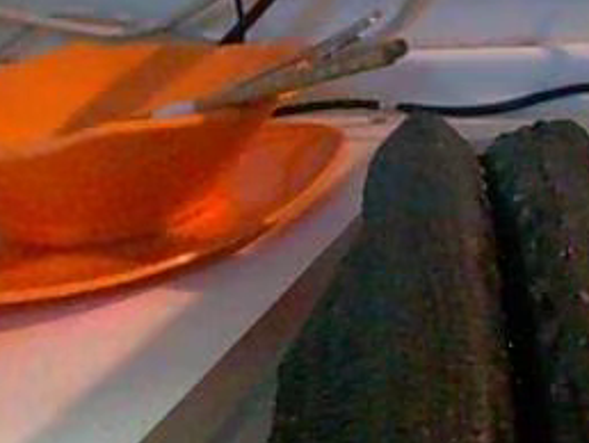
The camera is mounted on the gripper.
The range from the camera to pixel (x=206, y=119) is 13.4 inches.
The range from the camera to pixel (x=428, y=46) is 20.2 inches.
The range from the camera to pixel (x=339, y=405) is 2.5 inches.
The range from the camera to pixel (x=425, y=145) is 3.4 inches.
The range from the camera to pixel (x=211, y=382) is 11.3 inches.
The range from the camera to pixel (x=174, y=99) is 18.2 inches.
